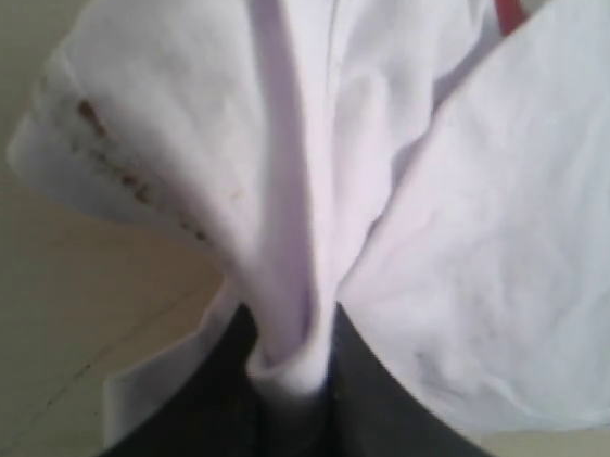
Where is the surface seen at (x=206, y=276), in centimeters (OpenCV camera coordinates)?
(-3.5, 1.7, 19.0)

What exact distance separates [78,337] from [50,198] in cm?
4.6

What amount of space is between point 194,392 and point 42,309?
0.358 feet

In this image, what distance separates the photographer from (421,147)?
216 millimetres

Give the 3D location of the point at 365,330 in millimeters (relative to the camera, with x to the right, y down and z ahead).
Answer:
(23, 39, 209)

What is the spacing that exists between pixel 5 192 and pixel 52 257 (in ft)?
0.079

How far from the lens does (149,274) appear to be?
0.592 ft

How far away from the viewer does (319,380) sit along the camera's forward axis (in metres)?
0.093

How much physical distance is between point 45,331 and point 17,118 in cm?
6.6

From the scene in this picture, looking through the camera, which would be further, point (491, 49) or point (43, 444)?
point (491, 49)

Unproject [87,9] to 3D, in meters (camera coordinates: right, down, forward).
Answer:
(-0.065, -0.066, 0.156)

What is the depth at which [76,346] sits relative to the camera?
0.174 m

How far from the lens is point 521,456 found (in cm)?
27.8

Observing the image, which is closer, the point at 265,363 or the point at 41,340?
the point at 265,363

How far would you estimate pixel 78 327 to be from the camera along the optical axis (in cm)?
17.3

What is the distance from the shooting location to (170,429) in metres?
0.070

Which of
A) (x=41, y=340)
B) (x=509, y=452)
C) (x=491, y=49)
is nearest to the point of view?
(x=41, y=340)

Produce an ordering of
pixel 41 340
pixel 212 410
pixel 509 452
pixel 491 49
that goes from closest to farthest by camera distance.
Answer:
pixel 212 410, pixel 41 340, pixel 491 49, pixel 509 452

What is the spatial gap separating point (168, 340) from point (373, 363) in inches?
4.49

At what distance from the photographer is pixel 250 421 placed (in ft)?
0.245

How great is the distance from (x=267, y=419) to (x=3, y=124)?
0.393ft

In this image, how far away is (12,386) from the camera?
0.167 m

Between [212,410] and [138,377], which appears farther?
[138,377]
